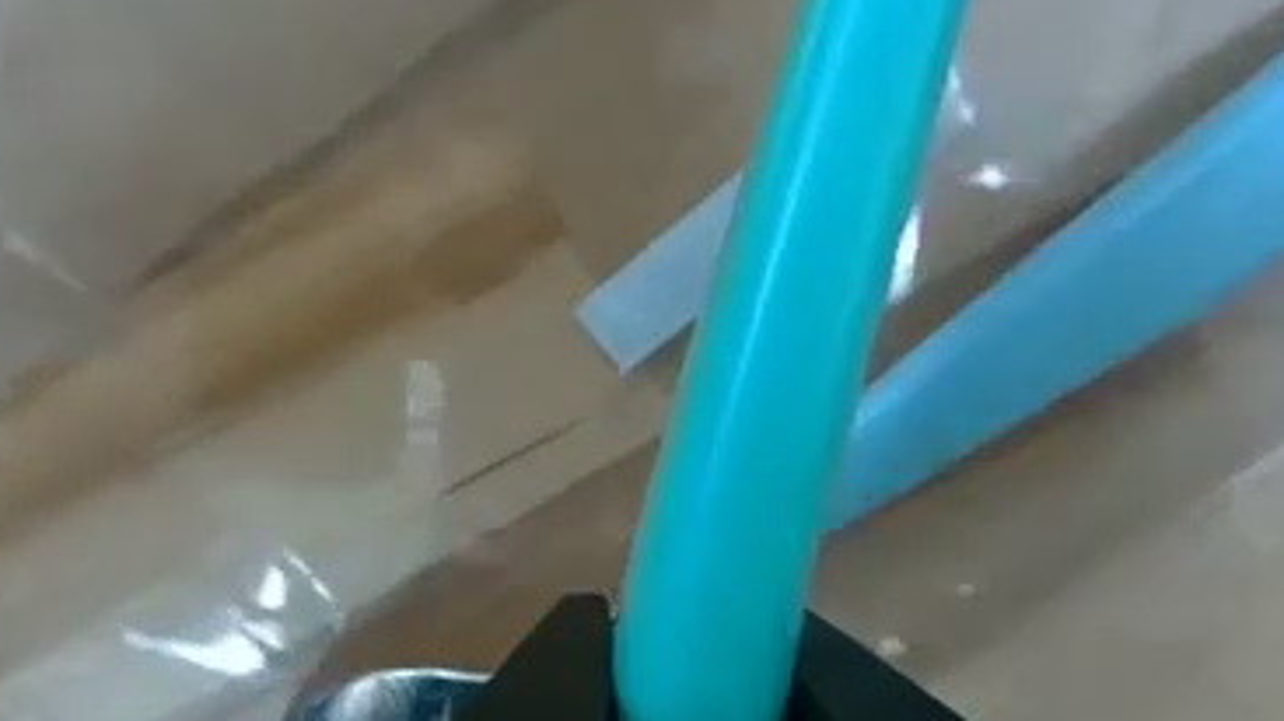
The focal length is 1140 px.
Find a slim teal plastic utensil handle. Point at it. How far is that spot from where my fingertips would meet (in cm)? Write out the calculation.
Where the fingertips would meet: pixel (678, 639), depth ≈ 11.0 cm
Slim teal plastic utensil handle: pixel (778, 362), depth ≈ 7.6 cm
Ahead = object depth − fingertip depth = 7.6 − 11.0 = -3.4 cm
Right of the fingertips ≈ 0.4 cm
Down from the fingertips ≈ -2.4 cm
Total distance = √(ahead² + right² + down²) = √((-3.4)² + 0.4² + (-2.4)²) = 4.2 cm
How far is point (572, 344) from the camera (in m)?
0.124
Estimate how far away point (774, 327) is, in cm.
7.6
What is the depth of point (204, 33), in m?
0.115
